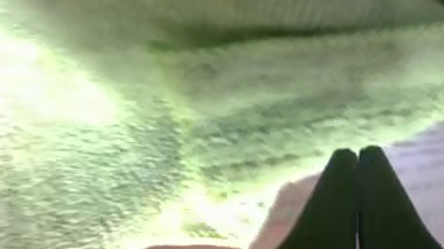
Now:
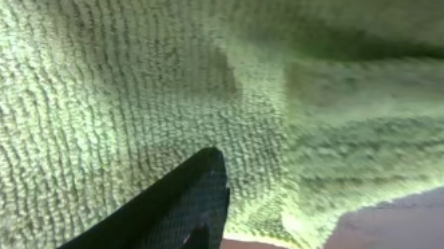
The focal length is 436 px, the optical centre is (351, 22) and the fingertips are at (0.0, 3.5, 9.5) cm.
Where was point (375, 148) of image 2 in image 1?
[264, 131]
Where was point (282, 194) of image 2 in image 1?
[190, 188]
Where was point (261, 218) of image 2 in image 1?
[194, 220]
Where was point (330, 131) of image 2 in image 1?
[218, 120]
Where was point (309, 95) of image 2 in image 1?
[178, 87]
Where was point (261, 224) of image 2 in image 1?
[198, 226]
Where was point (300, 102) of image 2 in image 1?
[177, 95]
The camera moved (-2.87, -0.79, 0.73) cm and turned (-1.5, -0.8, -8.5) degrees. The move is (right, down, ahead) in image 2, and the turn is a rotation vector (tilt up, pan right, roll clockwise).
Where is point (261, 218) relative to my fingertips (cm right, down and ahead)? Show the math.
In image 1: (194, 220)
Lens distortion: small
With the camera's turn undone = (194, 220) rotated by (1.5, 0.8, 8.5) degrees = (176, 181)
Disparity in x = 176 − 261 = -85 px
Pixels from centre = 176 − 351 = -175 px
Depth = (focal length × move right − pixels from centre × move ahead) ÷ disparity = (436 × (-2.87) − (-175) × 0.73) ÷ (-85) = (-1251.32 − (-127.75)) ÷ (-85) = -1123.57 ÷ (-85) = 13.2 cm
Right of the camera = (x − centre x) × depth ÷ focal length = (261 − 351) × 13.2 ÷ 436 = -2.7 cm
Down from the camera = (y − centre y) × depth ÷ focal length = (218 − 22) × 13.2 ÷ 436 = 5.9 cm
Offset = (right, down, depth) − fingertips = (-2.7, 5.9, 13.2) − (0.0, 3.5, 9.5) = (-2.7, 2.4, 3.7) cm
Would the fingertips close on that exact spot? no
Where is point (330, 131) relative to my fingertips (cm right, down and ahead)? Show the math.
In image 1: (218, 120)
Lens distortion: small
With the camera's turn undone = (218, 120) rotated by (1.5, 0.8, 8.5) degrees = (213, 88)
Disparity in x = 213 − 330 = -117 px
Pixels from centre = 213 − 351 = -138 px
Depth = (focal length × move right − pixels from centre × move ahead) ÷ disparity = (436 × (-2.87) − (-138) × 0.73) ÷ (-117) = (-1251.32 − (-100.74)) ÷ (-117) = -1150.58 ÷ (-117) = 9.8 cm
Right of the camera = (x − centre x) × depth ÷ focal length = (330 − 351) × 9.8 ÷ 436 = -0.5 cm
Down from the camera = (y − centre y) × depth ÷ focal length = (131 − 22) × 9.8 ÷ 436 = 2.5 cm
Offset = (right, down, depth) − fingertips = (-0.5, 2.5, 9.8) − (0.0, 3.5, 9.5) = (-0.5, -1.0, 0.3) cm
Would the fingertips close on that exact spot? maybe
